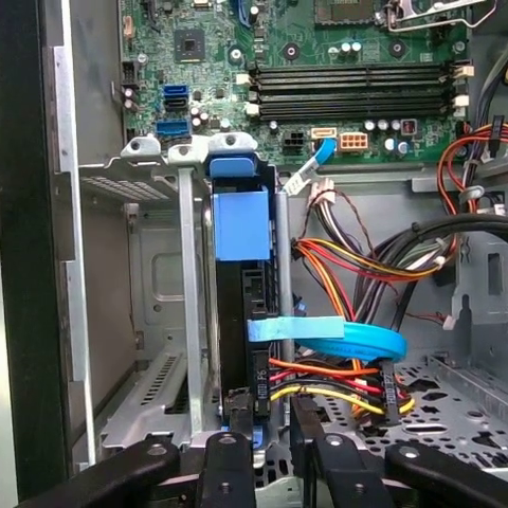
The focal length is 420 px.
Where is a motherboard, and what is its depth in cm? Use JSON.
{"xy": [291, 73], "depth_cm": 29.3}
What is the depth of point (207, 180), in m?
0.170
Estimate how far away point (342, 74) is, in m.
0.295
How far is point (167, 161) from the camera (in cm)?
16.3
